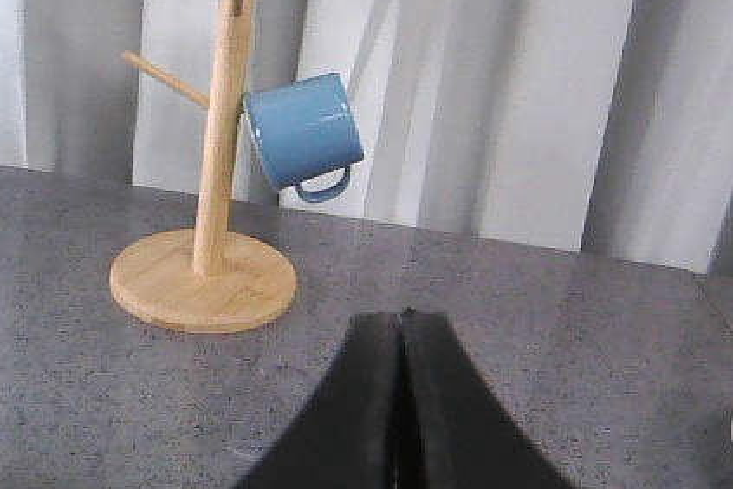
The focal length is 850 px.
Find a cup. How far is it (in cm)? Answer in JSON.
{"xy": [300, 123], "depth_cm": 55.5}
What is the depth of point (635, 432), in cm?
54.8
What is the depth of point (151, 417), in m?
0.482
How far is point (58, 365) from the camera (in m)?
0.511
